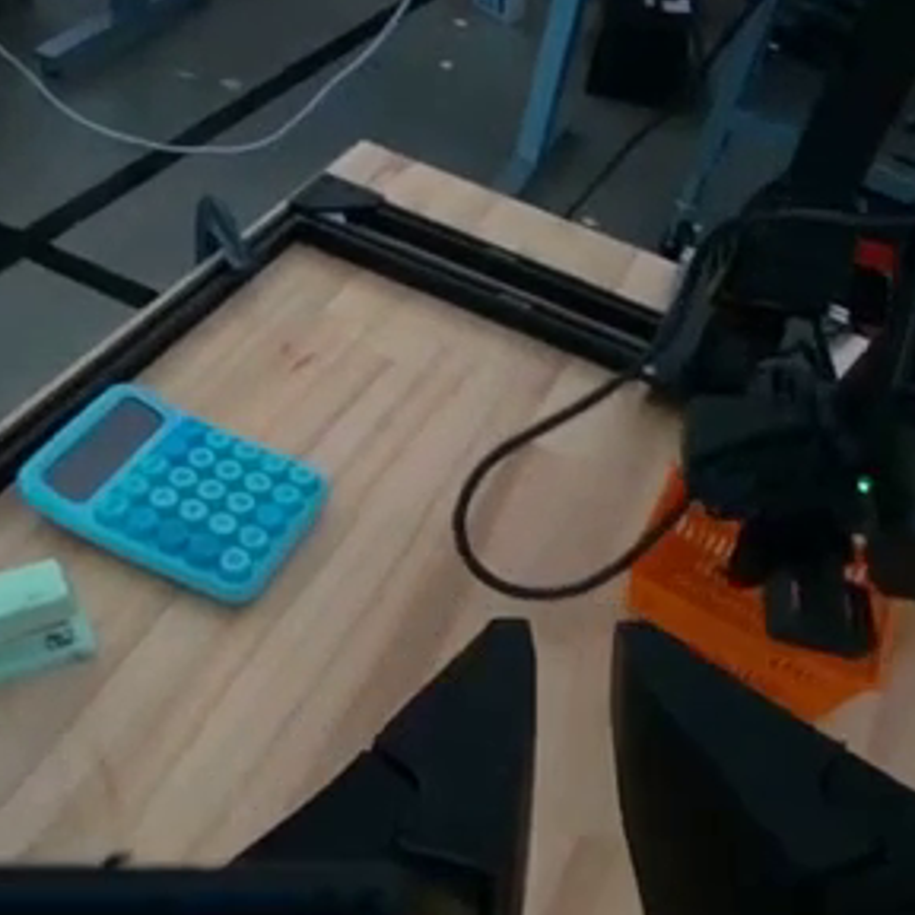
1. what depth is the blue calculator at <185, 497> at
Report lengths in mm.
600 mm.
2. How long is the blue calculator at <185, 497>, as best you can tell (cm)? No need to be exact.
16 cm.
